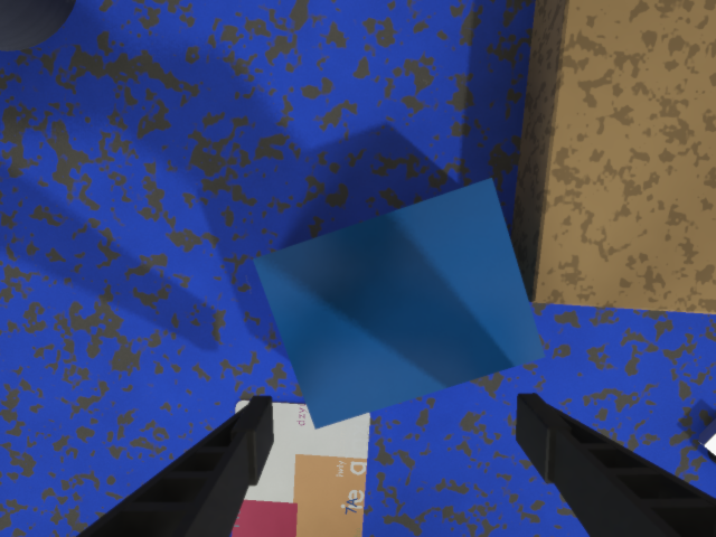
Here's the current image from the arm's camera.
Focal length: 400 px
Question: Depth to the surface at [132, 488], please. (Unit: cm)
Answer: 16.6 centimeters

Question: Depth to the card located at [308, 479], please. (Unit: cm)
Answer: 16.3 centimeters

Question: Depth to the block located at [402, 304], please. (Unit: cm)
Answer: 12.1 centimeters

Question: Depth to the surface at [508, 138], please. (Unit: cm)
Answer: 14.8 centimeters

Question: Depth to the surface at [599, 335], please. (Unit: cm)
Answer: 15.6 centimeters

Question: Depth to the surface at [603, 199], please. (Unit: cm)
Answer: 12.4 centimeters

